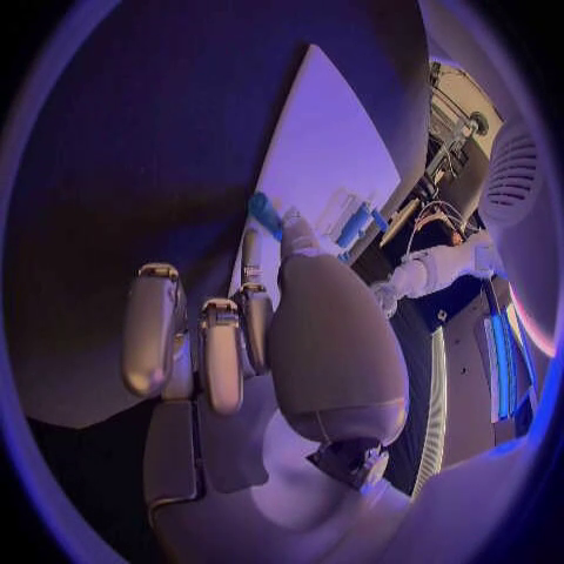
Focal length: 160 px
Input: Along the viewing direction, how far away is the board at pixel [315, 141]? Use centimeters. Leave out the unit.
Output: 10
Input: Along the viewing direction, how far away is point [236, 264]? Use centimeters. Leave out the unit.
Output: 15
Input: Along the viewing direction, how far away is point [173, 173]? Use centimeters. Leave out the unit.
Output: 6
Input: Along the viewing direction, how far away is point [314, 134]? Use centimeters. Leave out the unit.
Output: 9
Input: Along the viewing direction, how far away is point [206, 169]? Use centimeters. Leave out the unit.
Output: 8
